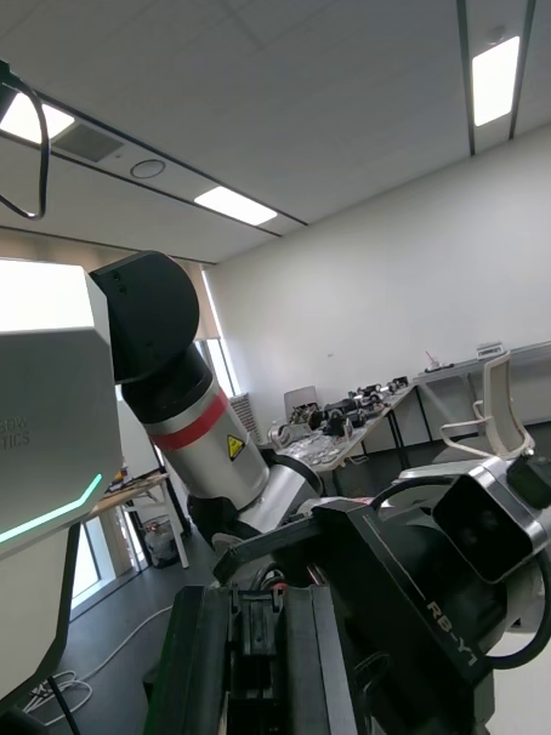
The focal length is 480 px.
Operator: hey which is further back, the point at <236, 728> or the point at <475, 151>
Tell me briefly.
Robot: Looks like the point at <475, 151>.
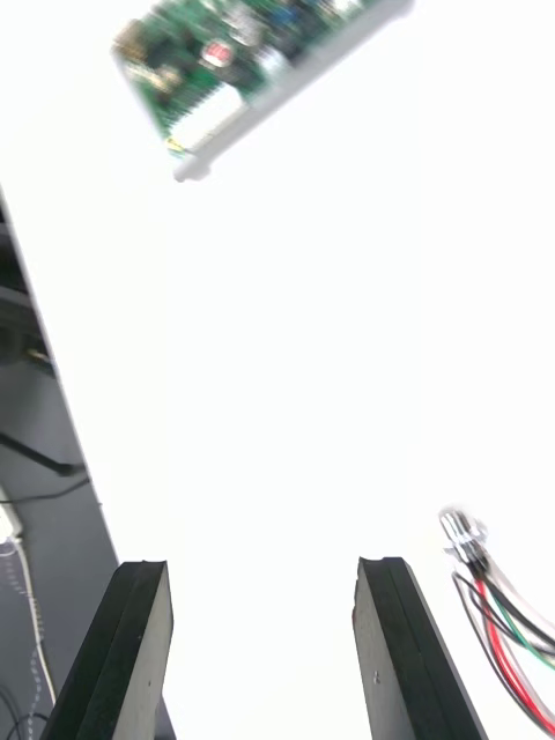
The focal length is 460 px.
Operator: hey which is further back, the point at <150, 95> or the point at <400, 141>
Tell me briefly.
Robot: Looks like the point at <400, 141>.
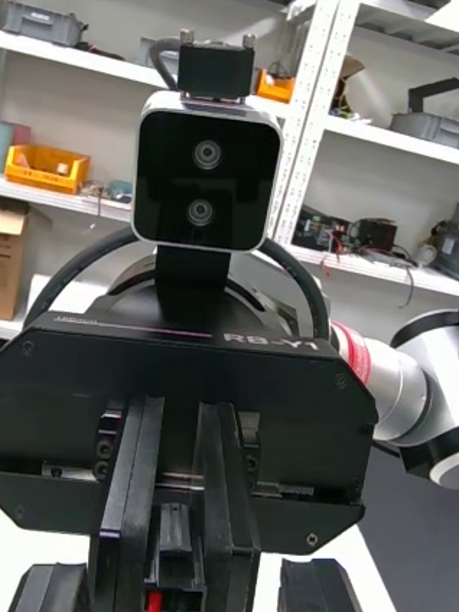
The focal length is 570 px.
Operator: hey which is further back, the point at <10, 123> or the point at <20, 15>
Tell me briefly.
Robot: Looks like the point at <10, 123>.
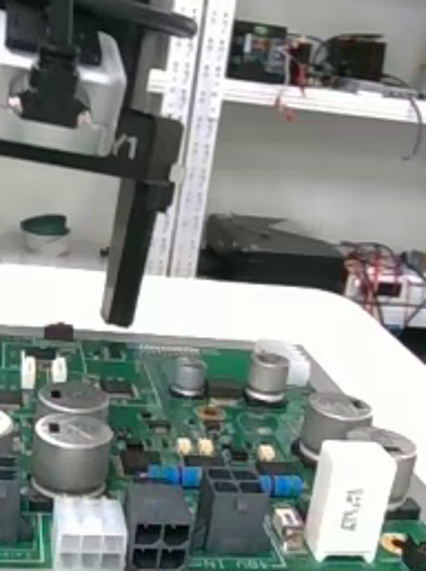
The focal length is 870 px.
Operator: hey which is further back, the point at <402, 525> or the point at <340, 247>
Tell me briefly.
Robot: Looks like the point at <340, 247>.
